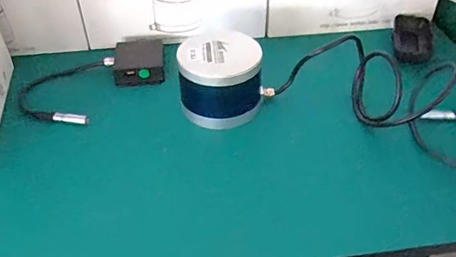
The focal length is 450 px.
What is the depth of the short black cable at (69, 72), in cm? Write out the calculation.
Opposite edges: (18, 94), (113, 65)
Actual span ≈ 13.0 cm
Span in the image = √((113 - 18)² + (94 - 65)²) = 99 px
Distance from the camera = focal length · actual span / span in the image = 450 · 13.0 / 99 = 59.1 cm
